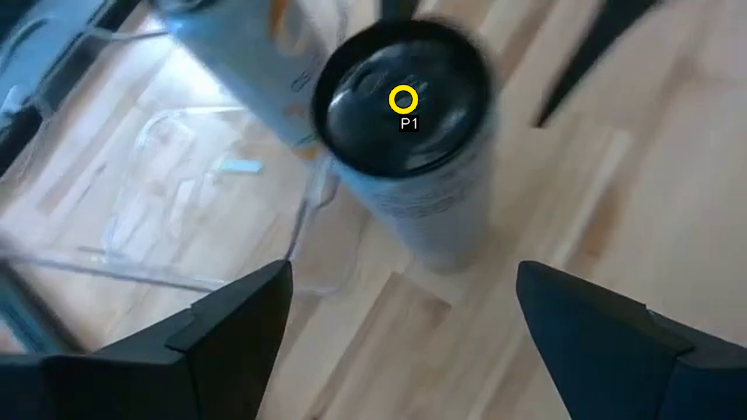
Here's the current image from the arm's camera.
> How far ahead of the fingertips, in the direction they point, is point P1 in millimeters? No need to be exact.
Approx. 18 millimetres.
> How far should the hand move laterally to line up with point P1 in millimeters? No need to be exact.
Left by 2 millimetres.
